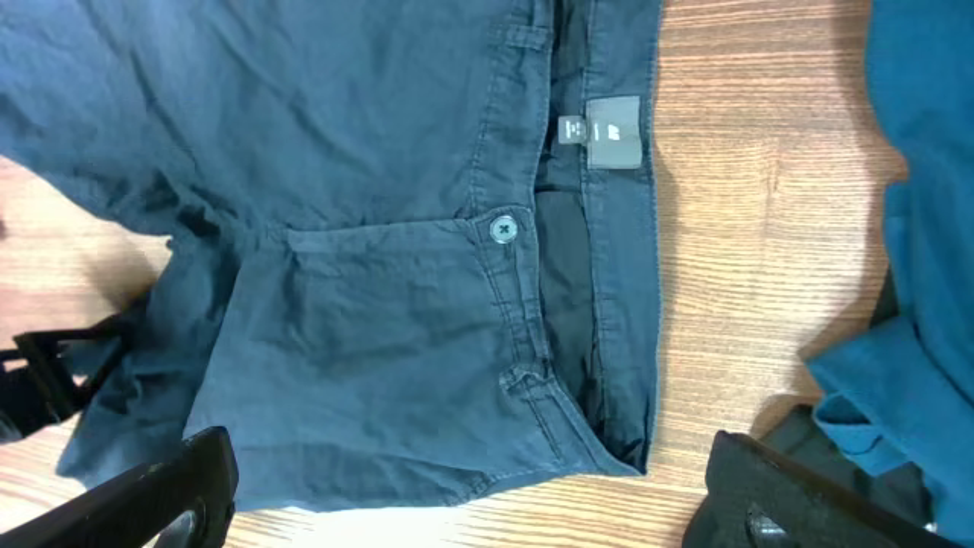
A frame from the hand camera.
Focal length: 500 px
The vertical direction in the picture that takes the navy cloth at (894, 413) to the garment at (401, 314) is up.
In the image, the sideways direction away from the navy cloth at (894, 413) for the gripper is left.
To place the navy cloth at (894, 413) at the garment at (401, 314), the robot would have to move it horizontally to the left in the image.
